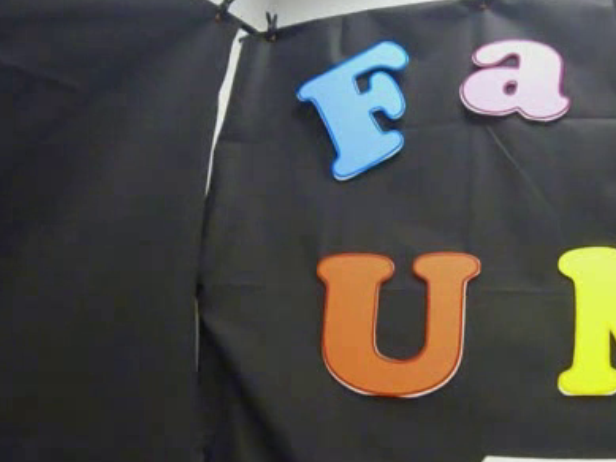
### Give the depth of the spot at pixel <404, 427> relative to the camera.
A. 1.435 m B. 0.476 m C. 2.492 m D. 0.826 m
D.

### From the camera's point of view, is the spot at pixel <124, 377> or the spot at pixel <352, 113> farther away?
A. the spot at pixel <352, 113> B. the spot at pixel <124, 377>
A.

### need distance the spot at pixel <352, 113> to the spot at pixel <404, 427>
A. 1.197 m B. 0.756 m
B.

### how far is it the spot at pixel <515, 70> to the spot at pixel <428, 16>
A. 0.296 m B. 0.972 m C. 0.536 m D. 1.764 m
A.

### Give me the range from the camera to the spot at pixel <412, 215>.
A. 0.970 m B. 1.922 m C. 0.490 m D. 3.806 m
A.

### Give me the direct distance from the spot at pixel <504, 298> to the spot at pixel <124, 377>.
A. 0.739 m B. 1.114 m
A.

